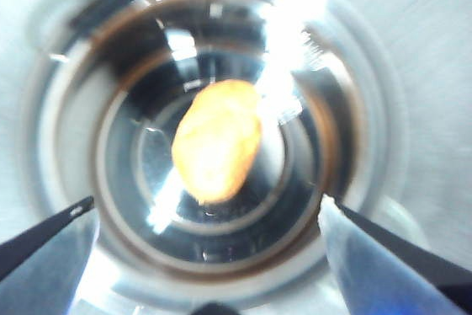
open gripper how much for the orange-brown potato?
59 mm
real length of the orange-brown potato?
92 mm
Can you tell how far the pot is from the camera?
250 mm
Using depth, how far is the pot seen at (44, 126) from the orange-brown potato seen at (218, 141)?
115 mm
